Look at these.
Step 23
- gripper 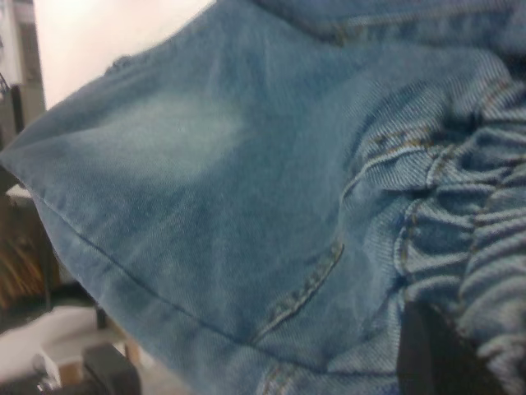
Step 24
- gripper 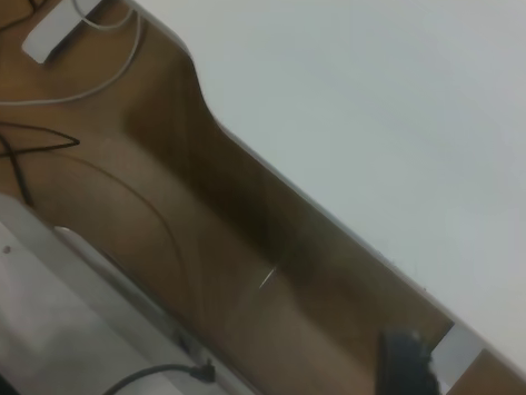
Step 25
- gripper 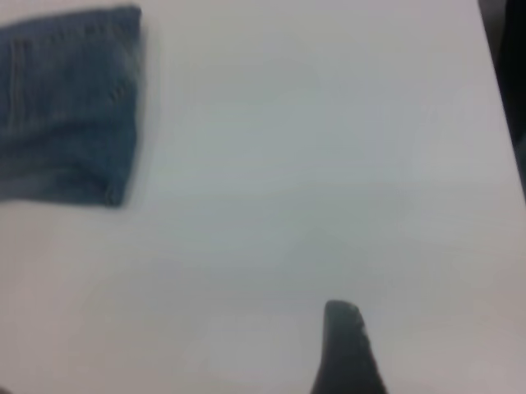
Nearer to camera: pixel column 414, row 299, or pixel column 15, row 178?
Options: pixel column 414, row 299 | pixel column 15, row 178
pixel column 414, row 299
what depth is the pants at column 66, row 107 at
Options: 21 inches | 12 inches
21 inches
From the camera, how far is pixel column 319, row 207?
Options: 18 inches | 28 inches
18 inches
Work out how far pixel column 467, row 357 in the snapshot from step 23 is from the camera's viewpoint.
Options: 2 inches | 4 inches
4 inches
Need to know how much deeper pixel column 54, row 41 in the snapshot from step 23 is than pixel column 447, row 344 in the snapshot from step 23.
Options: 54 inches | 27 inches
27 inches
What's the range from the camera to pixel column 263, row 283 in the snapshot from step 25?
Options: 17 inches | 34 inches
17 inches
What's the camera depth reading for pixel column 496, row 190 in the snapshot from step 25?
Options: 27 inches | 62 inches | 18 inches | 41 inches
18 inches
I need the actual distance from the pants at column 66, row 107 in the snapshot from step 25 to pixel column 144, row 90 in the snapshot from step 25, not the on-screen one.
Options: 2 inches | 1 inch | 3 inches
3 inches
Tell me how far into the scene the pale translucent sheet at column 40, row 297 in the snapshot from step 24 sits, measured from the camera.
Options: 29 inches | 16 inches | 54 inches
29 inches
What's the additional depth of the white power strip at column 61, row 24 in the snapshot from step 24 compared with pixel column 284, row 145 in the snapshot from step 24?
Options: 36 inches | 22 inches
36 inches
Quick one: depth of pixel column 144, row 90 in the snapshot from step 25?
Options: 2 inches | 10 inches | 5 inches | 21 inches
21 inches
